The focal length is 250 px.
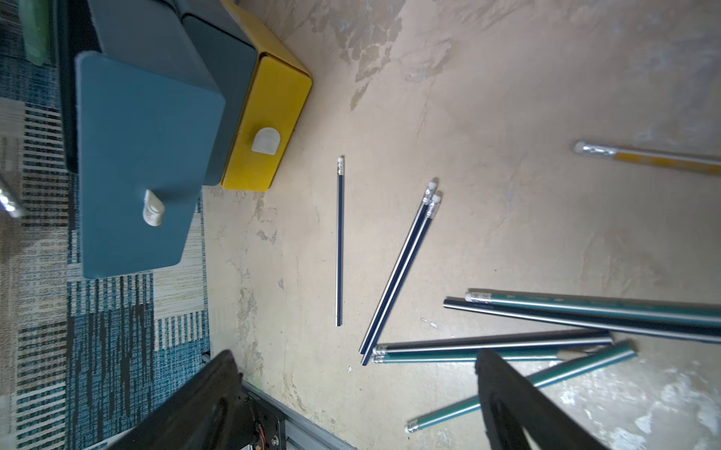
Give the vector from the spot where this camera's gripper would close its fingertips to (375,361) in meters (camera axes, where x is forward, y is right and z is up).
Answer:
(0.171, 0.020, -0.086)

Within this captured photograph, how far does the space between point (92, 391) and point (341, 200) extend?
0.695 metres

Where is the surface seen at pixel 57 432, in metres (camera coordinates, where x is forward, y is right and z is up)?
(0.498, -0.588, -0.387)

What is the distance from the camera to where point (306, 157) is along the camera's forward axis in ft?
1.162

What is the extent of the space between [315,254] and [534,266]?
0.805ft

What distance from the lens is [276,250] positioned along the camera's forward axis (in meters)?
0.413

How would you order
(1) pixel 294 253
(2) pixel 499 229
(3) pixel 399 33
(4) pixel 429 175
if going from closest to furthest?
(2) pixel 499 229 < (4) pixel 429 175 < (3) pixel 399 33 < (1) pixel 294 253

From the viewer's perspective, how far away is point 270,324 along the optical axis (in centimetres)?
42.9

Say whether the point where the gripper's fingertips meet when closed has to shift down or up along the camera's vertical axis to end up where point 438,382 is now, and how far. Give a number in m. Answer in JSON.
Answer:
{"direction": "down", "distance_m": 0.081}

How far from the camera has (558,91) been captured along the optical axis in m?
0.166

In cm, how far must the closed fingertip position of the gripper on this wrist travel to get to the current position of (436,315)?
15.0

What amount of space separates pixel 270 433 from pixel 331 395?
174 millimetres

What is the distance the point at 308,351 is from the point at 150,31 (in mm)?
351

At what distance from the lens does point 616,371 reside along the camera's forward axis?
5.84 inches

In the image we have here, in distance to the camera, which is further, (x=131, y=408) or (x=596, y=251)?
(x=131, y=408)

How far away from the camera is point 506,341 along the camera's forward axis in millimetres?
187

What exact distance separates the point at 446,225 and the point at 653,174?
0.120 metres

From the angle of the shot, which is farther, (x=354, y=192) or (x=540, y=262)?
(x=354, y=192)

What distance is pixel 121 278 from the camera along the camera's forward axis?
1.948ft

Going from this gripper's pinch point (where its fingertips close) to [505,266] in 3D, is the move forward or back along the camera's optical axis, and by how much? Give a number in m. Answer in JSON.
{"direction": "forward", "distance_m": 0.092}

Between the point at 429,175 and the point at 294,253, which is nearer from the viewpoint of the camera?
the point at 429,175

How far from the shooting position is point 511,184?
18.4 centimetres

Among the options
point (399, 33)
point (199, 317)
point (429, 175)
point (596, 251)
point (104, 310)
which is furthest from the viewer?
point (199, 317)

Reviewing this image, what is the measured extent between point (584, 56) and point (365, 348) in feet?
0.941

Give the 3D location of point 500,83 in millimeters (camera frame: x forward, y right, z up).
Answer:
(189, 108, 97)

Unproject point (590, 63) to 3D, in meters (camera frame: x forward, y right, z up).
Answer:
(0.155, 0.144, 0.091)

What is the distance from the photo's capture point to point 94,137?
0.153 m
